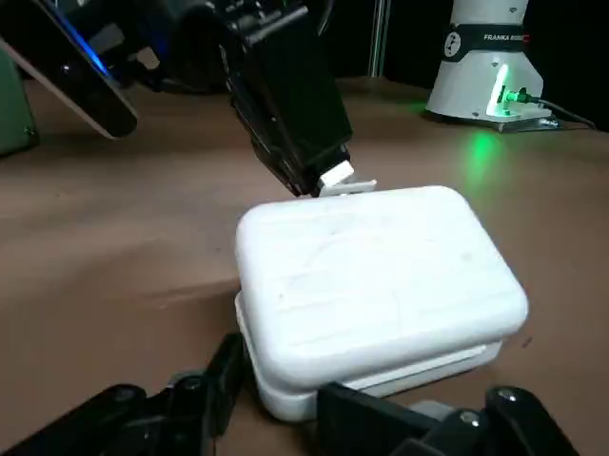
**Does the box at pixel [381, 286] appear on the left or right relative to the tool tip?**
right

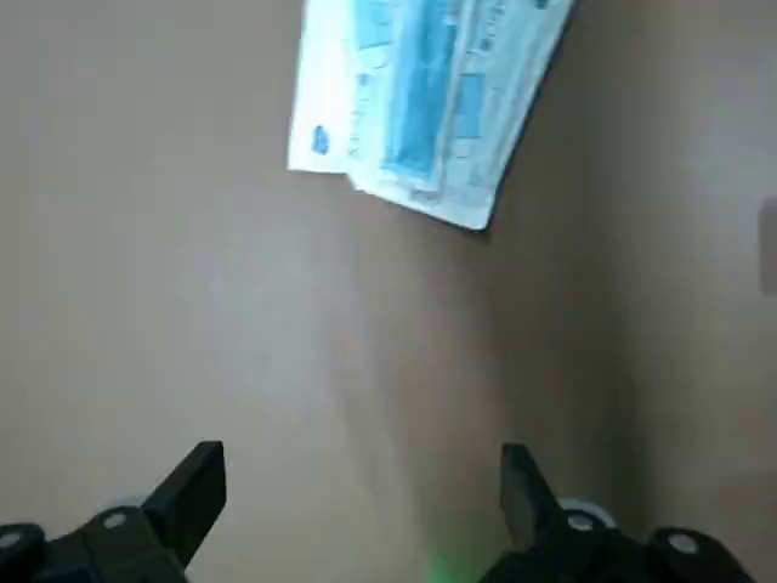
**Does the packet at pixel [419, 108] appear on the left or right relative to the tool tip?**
right

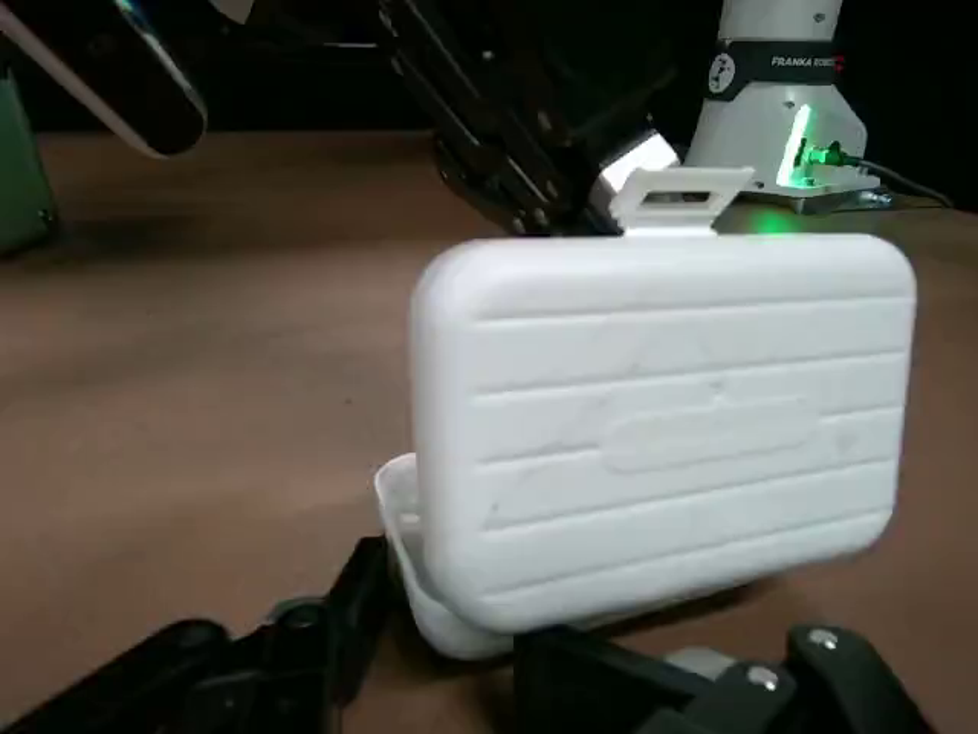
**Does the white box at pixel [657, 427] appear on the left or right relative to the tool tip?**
right

